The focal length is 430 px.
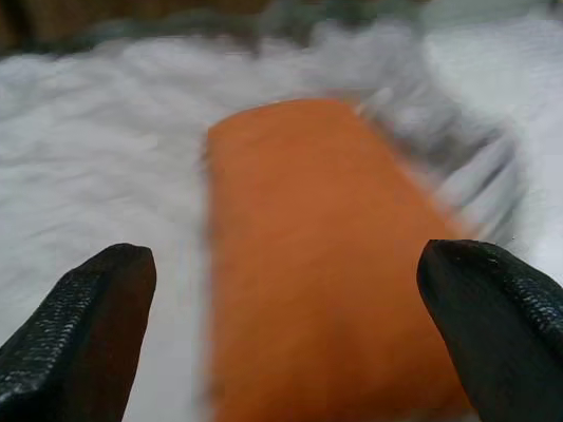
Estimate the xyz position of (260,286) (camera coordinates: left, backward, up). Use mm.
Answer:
(15, -291, -52)

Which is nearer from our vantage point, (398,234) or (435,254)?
(435,254)

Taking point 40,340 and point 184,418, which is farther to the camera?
point 184,418

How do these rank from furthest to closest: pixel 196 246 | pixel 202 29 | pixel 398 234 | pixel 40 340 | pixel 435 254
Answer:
pixel 202 29
pixel 196 246
pixel 398 234
pixel 435 254
pixel 40 340

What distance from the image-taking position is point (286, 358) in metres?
0.252

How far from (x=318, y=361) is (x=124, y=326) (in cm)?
18.9

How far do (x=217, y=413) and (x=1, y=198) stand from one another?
479 mm

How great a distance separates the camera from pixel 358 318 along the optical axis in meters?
0.257

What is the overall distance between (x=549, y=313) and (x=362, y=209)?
0.262 meters

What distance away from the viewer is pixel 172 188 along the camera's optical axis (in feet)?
1.881

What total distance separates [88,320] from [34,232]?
1.709 ft

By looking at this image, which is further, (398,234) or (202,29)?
(202,29)

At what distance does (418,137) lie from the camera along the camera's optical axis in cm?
59.0

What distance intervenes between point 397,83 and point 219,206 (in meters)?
0.494

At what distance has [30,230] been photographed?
51.1 centimetres

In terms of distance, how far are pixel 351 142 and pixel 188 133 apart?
33.5 centimetres

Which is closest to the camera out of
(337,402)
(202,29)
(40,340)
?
(40,340)

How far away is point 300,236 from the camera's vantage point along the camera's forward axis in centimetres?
31.3

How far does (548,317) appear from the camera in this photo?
0.214 feet

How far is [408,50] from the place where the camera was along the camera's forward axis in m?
0.908

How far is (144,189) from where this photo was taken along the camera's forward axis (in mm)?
572

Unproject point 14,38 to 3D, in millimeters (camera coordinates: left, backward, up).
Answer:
(549, -852, 355)

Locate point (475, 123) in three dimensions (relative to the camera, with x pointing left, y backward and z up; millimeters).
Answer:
(-234, -525, 105)
